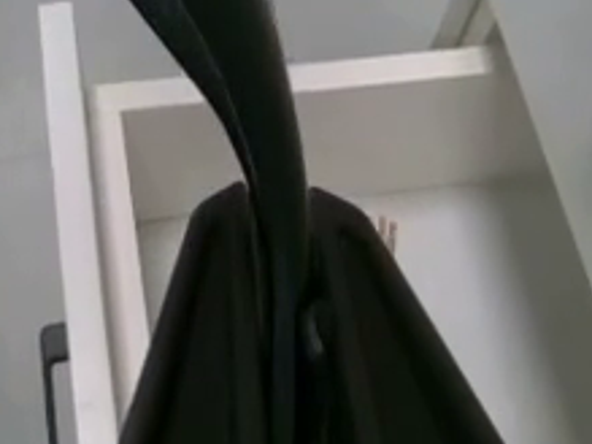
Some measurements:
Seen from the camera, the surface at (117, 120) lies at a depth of 18.1 inches.
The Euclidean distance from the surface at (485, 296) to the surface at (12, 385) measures 20.6 inches.
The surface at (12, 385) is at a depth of 34.5 inches.
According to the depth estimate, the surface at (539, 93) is 17.0 inches from the camera.
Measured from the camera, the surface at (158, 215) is 22.6 inches away.
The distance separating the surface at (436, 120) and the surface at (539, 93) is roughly 4.1 inches.
